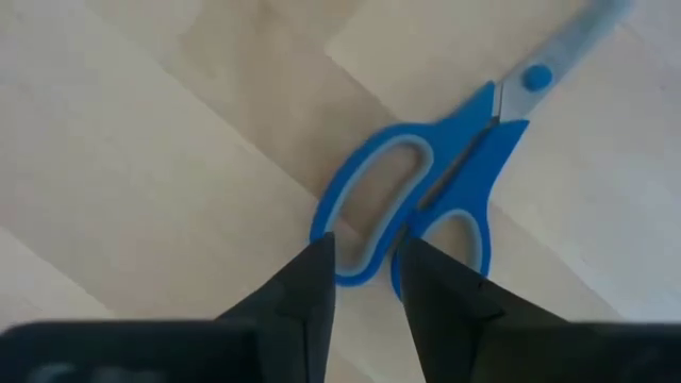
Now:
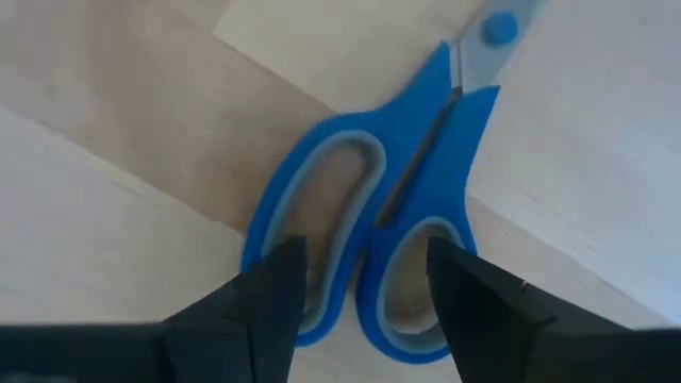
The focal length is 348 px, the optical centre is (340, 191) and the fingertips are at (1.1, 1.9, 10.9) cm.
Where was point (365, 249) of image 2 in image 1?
[406, 224]
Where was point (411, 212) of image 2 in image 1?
[444, 203]
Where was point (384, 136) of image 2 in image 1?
[435, 143]
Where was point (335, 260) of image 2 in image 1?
[380, 231]
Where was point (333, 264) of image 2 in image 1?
[377, 234]
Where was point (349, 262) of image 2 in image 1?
[392, 231]
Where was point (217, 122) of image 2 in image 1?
[314, 115]
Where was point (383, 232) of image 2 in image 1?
[421, 214]
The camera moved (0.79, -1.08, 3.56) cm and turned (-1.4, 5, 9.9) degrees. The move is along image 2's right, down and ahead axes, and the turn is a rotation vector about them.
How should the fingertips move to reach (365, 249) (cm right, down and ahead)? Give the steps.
In image 1: (406, 224)
Lens distortion: small
Corrected for the turn = (406, 224) rotated by (1.4, -5, -9.9) degrees = (379, 206)
Parallax in y = 206 - 249 = -43 px
Pixels from centre = 206 - 191 = 15 px
Depth = (focal length * move down - pixels from centre * move ahead) / parallax = (348 * (-1.08) - 15 * 3.56) / (-43) = (-375.84 - 53.4) / (-43) = -429.24 / (-43) = 10.0 cm
Right of the camera = (x - centre x) * depth / focal length = (365 - 340) * 10.0 / 348 = 0.7 cm
Down from the camera = (y - centre y) * depth / focal length = (249 - 191) * 10.0 / 348 = 1.7 cm
Offset = (right, down, depth) - fingertips = (0.7, 1.7, 10.0) - (1.1, 1.9, 10.9) = (-0.4, -0.2, -0.9) cm
Would closing now pinch that exact spot? yes
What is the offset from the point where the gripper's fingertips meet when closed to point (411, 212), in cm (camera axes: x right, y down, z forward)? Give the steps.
In image 1: (444, 203)
Lens distortion: small
Corrected for the turn = (444, 203) rotated by (1.4, -5, -9.9) degrees = (412, 179)
Parallax in y = 179 - 212 = -33 px
Pixels from centre = 179 - 191 = -12 px
Depth = (focal length * move down - pixels from centre * move ahead) / parallax = (348 * (-1.08) - (-12) * 3.56) / (-33) = (-375.84 - (-42.72)) / (-33) = -333.12 / (-33) = 10.1 cm
Right of the camera = (x - centre x) * depth / focal length = (411 - 340) * 10.1 / 348 = 2.1 cm
Down from the camera = (y - centre y) * depth / focal length = (212 - 191) * 10.1 / 348 = 0.6 cm
Offset = (right, down, depth) - fingertips = (2.1, 0.6, 10.1) - (1.1, 1.9, 10.9) = (1.0, -1.3, -0.8) cm
Would closing now pinch that exact spot? maybe
